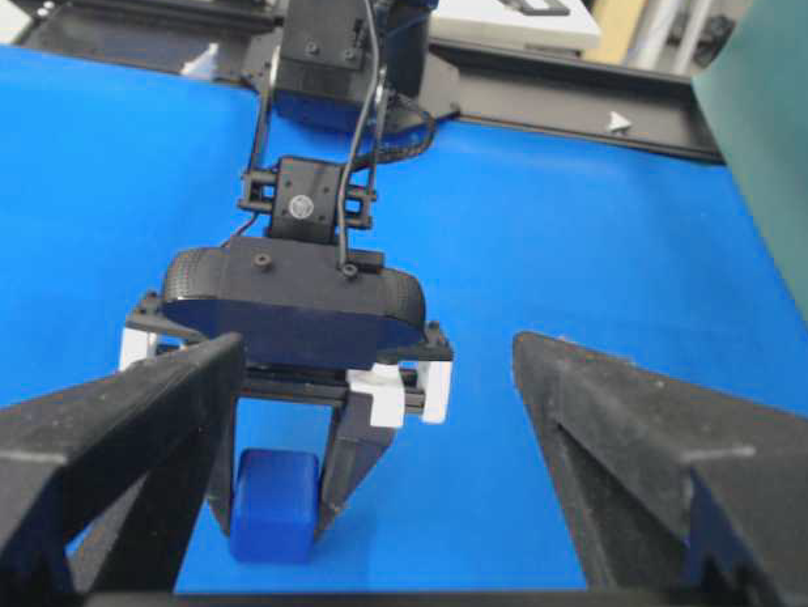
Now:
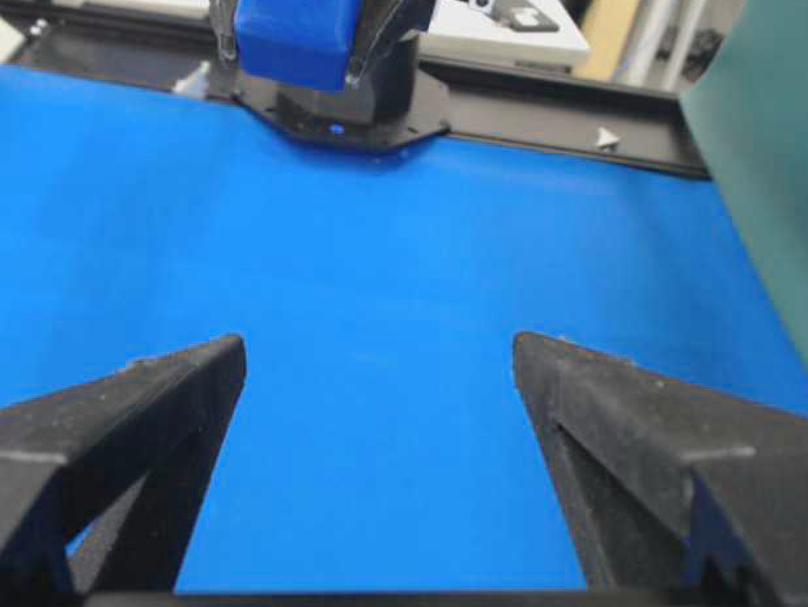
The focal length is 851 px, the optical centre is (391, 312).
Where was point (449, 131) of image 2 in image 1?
[459, 114]
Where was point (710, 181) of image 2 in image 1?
[724, 165]
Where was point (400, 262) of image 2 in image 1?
[410, 245]
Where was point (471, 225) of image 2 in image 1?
[481, 209]
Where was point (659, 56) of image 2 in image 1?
[670, 42]
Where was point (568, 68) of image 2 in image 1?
[578, 52]
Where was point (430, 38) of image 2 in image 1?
[440, 22]
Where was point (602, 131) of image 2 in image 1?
[613, 115]
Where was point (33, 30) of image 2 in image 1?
[40, 12]
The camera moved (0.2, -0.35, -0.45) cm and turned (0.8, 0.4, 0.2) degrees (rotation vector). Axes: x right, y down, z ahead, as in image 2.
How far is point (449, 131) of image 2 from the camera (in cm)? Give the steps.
In image 1: (459, 114)
Lens distortion: small
Corrected for the turn = (459, 114) rotated by (-0.8, -0.4, -0.2) degrees = (452, 126)
Parallax in y = 126 - 131 = -5 px, too small to triangulate
Depth ~ 77.2 cm
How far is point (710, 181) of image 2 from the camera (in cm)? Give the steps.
In image 1: (724, 165)
Lens distortion: small
Corrected for the turn = (724, 165) rotated by (-0.8, -0.4, -0.2) degrees = (716, 176)
Parallax in x = 716 - 710 = 6 px, too small to triangulate
Depth ~ 80.8 cm
